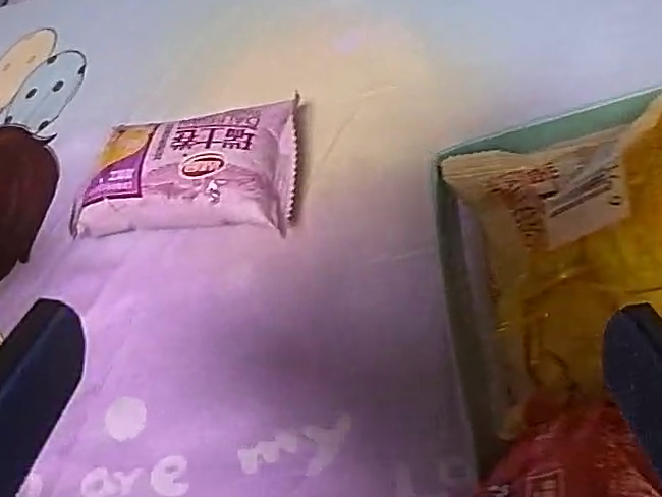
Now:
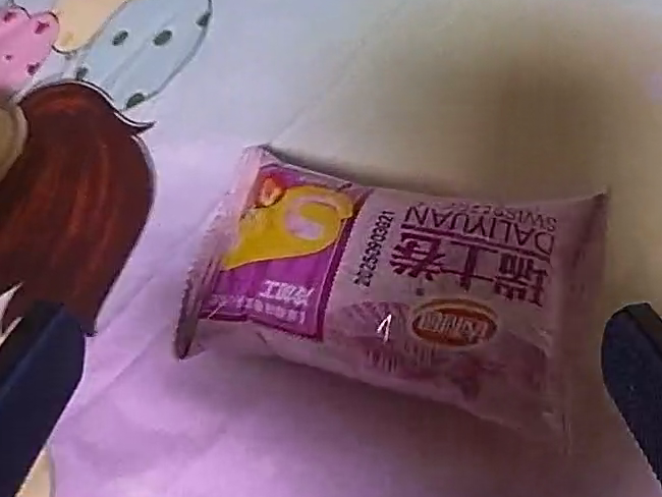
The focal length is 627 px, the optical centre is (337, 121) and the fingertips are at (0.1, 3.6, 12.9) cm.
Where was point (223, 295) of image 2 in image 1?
[91, 190]
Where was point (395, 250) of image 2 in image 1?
[173, 139]
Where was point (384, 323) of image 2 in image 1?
[169, 175]
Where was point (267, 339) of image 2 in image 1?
[117, 209]
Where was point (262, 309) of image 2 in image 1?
[110, 188]
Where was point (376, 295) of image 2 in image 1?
[164, 162]
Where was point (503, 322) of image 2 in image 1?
[228, 159]
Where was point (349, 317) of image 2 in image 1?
[152, 177]
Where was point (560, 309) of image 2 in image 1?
[267, 152]
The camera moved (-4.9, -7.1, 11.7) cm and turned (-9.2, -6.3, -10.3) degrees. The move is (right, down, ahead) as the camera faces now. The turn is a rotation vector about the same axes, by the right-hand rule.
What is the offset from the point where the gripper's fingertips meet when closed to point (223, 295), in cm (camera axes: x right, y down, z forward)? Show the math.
Match in image 1: (91, 190)
Lens distortion: large, but it has little effect on this depth
Without the rotation = (91, 190) rotated by (9.2, 6.3, 10.3) degrees = (168, 51)
Parallax in y = 51 - 295 = -244 px
Pixels from centre = 51 - 121 = -70 px
Depth = (focal length * move down - pixels from centre * move ahead) / parallax = (627 * (-7.1) - (-70) * 11.7) / (-244) = (-4451.7 - (-819)) / (-244) = -3632.7 / (-244) = 14.9 cm
Right of the camera: about -2.8 cm
Down from the camera: about 4.3 cm
Offset = (right, down, depth) - fingertips = (-2.8, 4.3, 14.9) - (0.1, 3.6, 12.9) = (-2.9, 0.7, 2.0) cm
Between the fingers? no
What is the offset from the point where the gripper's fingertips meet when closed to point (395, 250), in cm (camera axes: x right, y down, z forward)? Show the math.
Match in image 1: (173, 139)
Lens distortion: small
Without the rotation = (173, 139) rotated by (9.2, 6.3, 10.3) degrees = (252, 16)
Parallax in y = 16 - 250 = -234 px
Pixels from centre = 16 - 121 = -105 px
Depth = (focal length * move down - pixels from centre * move ahead) / parallax = (627 * (-7.1) - (-105) * 11.7) / (-234) = (-4451.7 - (-1228.5)) / (-234) = -3223.2 / (-234) = 13.8 cm
Right of the camera = (x - centre x) * depth / focal length = (395 - 337) * 13.8 / 627 = 1.3 cm
Down from the camera = (y - centre y) * depth / focal length = (250 - 121) * 13.8 / 627 = 2.8 cm
Offset = (right, down, depth) - fingertips = (1.3, 2.8, 13.8) - (0.1, 3.6, 12.9) = (1.2, -0.8, 0.9) cm
Between the fingers? maybe
